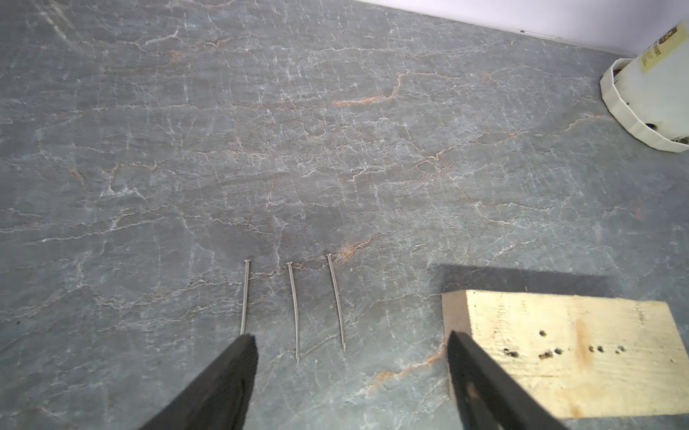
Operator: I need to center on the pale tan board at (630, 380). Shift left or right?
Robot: right
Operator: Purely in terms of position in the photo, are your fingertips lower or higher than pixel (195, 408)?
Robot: higher
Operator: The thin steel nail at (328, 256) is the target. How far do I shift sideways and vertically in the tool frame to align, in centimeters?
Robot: 1.7 centimeters to the left, then 4.5 centimeters down
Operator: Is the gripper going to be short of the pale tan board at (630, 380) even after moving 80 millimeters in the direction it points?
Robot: no
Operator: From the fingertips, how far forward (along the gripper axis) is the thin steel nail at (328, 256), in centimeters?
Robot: 11.7 centimeters
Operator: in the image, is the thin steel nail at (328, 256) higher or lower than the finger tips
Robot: higher
